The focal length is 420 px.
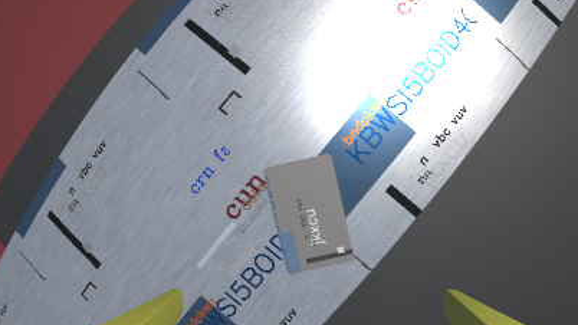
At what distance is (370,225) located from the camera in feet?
1.045

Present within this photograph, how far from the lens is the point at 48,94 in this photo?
1186mm

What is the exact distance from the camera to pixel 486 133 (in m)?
0.312

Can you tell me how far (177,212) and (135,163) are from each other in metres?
0.054

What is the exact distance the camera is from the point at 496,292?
31.1 cm

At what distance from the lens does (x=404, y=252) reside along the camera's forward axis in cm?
31.8

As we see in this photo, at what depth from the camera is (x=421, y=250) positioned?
0.317m

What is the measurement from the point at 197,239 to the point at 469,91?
0.816ft

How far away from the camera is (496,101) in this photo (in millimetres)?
309

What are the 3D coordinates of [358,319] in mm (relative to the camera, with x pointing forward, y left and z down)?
(322, -56, 128)

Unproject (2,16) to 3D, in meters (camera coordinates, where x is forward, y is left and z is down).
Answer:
(1.208, 1.039, -0.518)

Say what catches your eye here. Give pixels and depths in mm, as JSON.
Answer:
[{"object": "card", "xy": [308, 213], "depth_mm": 322}]

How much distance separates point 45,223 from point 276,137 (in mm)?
231

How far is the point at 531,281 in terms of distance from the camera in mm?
308
